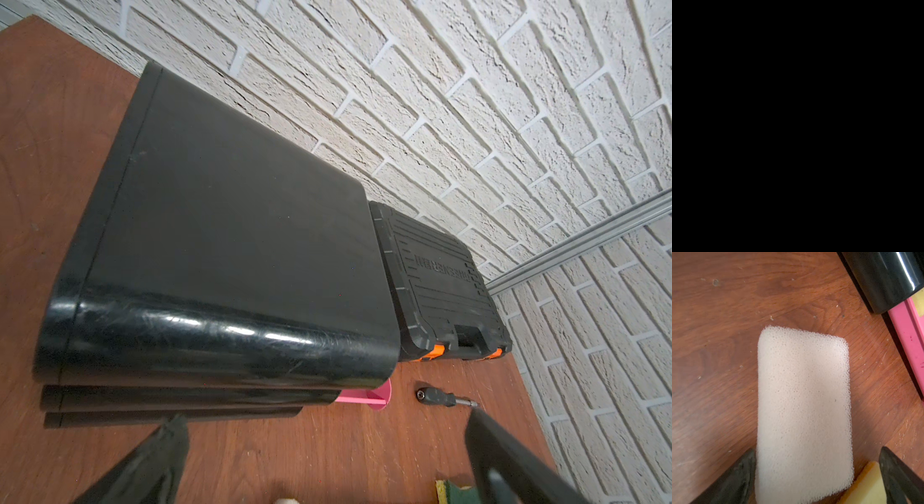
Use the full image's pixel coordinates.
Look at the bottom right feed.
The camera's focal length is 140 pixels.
The along-axis distance from the fingertips to the white sponge at column 802, row 405 works out to 2 centimeters.
